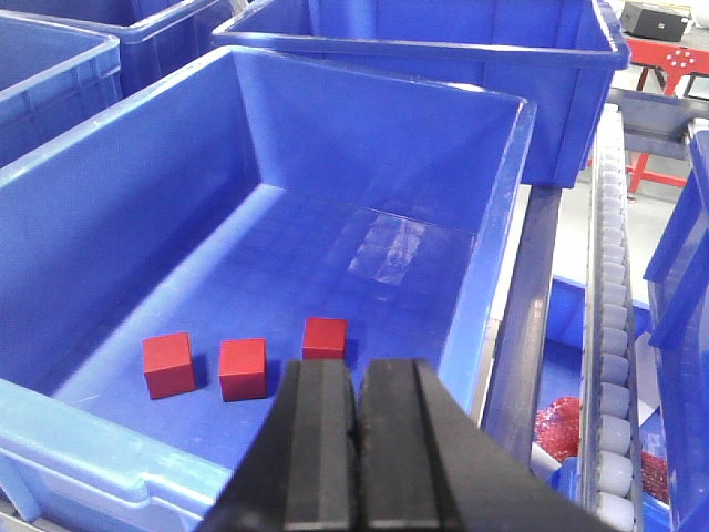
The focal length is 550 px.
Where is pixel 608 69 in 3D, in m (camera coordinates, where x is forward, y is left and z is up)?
(0.584, -0.267, 0.188)

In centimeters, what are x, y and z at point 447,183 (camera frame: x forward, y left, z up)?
(62.8, -10.6, 7.4)

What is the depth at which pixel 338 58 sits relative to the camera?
639mm

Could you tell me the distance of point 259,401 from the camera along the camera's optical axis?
1.487ft

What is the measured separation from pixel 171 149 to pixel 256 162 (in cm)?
16.3

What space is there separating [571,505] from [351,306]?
48.0cm

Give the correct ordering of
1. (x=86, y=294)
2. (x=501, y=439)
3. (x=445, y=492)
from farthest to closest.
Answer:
(x=86, y=294) → (x=501, y=439) → (x=445, y=492)

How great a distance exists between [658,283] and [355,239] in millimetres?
326

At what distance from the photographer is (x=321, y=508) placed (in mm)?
71

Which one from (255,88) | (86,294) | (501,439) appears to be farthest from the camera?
(255,88)

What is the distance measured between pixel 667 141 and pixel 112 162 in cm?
93.3

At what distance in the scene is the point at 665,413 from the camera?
0.467 m

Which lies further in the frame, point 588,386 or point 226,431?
point 588,386

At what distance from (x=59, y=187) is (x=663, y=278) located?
0.572 metres

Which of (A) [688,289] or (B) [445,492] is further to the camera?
(A) [688,289]

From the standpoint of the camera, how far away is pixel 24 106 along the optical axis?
517 mm

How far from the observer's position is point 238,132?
0.667 m

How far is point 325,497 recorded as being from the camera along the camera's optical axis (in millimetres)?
73

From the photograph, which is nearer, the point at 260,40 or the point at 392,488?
the point at 392,488

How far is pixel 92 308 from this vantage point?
493 millimetres

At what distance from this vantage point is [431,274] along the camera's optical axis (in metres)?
0.589

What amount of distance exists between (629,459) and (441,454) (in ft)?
1.435

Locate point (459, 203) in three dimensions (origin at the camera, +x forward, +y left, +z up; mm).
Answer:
(637, -121, 52)
